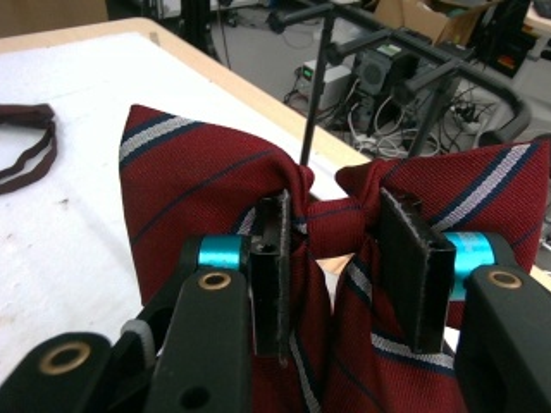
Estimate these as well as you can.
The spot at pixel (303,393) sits 99 millimetres from the camera.
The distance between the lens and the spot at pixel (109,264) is 305 millimetres.
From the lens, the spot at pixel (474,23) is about 2231 millimetres away.
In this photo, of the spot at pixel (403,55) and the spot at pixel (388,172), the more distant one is the spot at pixel (403,55).
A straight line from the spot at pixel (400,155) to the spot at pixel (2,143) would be 1424 millimetres long.
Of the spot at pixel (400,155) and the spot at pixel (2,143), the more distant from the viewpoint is the spot at pixel (400,155).
